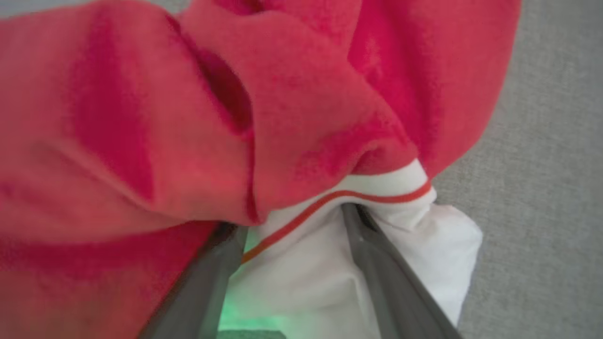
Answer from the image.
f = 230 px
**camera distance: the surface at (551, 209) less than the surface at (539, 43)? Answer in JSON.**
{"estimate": true}

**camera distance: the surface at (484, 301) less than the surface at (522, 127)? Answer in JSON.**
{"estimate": true}

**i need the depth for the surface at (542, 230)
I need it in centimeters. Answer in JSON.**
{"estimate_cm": 12.3}

